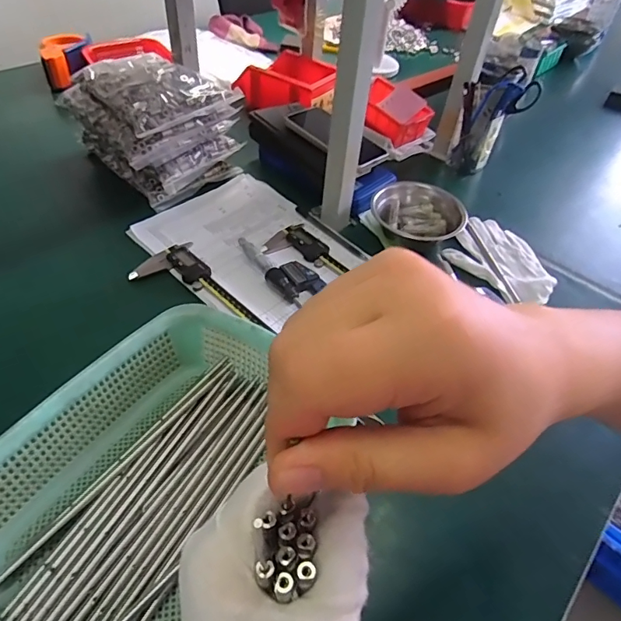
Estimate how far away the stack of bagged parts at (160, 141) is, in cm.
71.1
